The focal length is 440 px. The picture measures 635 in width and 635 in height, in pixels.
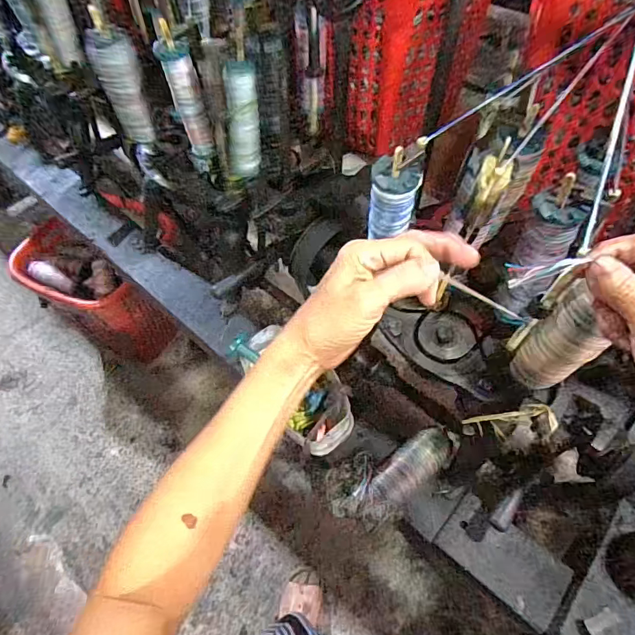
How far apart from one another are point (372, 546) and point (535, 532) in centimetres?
62.6

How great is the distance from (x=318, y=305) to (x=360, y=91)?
69.6 centimetres

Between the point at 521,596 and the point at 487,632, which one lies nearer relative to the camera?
the point at 521,596

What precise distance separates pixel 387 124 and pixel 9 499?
4.368 feet

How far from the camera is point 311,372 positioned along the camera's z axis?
0.298 metres

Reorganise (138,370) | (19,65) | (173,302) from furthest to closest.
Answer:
(138,370) → (19,65) → (173,302)

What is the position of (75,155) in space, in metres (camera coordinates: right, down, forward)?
(-0.470, -0.313, 0.863)

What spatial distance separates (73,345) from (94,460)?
0.403 metres

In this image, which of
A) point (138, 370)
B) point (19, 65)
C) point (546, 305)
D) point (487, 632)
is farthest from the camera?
point (138, 370)

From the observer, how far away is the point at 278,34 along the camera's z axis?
2.033 feet

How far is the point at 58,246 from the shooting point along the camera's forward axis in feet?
3.952

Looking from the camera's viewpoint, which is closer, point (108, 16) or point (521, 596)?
point (521, 596)

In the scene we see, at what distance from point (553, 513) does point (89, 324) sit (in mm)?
1145

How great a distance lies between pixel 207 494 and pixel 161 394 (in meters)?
1.167

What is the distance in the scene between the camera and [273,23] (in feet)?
1.995

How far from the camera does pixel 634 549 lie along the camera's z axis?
1.657 ft

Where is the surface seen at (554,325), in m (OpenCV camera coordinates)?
(0.205, 0.007, 0.381)

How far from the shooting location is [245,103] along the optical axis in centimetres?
57.0

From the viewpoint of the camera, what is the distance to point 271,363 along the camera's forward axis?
0.954 feet

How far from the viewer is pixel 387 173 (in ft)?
1.372

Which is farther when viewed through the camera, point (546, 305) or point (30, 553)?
point (30, 553)

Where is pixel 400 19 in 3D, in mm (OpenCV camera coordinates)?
(134, -483, 729)

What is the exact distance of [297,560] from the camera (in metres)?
1.105
